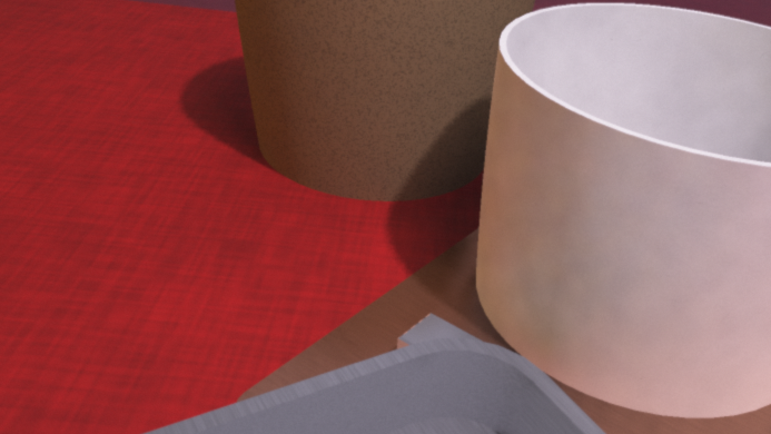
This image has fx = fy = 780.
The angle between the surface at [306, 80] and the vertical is 7 deg.
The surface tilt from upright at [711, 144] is 3 deg.
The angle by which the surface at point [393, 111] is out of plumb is 7 deg.
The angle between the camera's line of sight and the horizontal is 32 deg.
